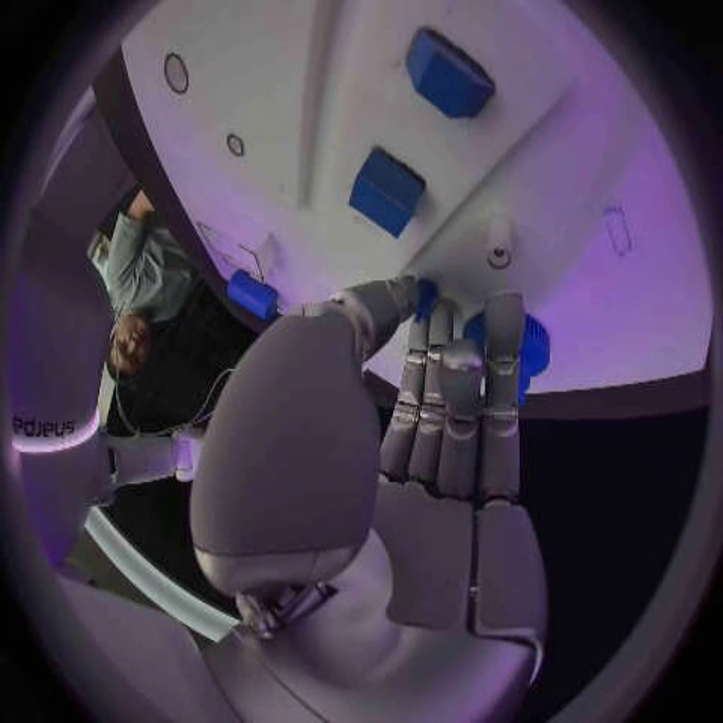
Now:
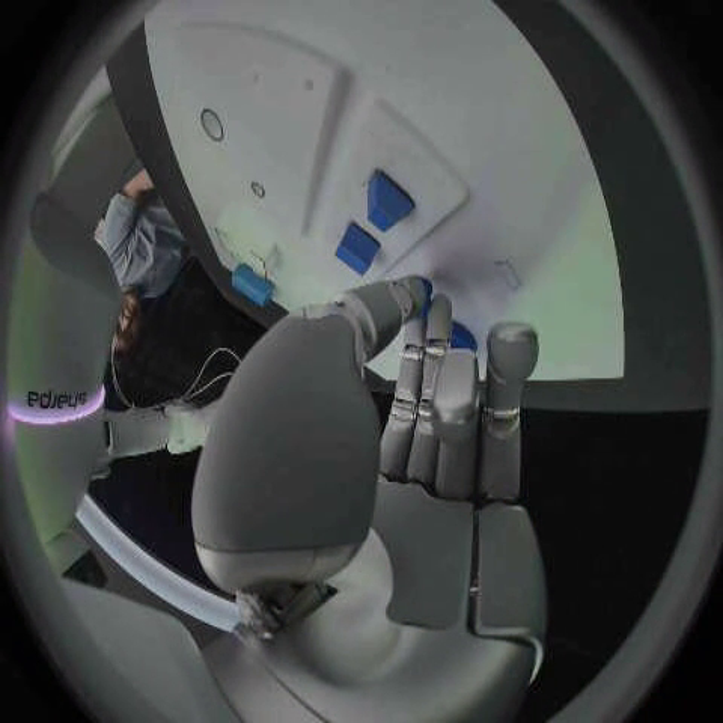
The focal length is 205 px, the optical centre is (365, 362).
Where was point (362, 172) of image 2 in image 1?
[392, 45]
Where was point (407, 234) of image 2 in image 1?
[474, 155]
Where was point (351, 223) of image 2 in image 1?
[375, 149]
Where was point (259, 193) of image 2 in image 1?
[237, 150]
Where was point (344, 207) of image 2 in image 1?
[362, 125]
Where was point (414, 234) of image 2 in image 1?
[488, 153]
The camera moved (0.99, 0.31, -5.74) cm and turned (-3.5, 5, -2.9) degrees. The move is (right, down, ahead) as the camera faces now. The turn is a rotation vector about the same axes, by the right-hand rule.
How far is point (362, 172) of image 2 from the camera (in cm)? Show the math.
In image 1: (392, 45)
Lens distortion: too large to triangulate
Depth: about 8.3 cm
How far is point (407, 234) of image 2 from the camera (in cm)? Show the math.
In image 1: (474, 155)
Lens distortion: too large to triangulate
Depth: about 10.3 cm
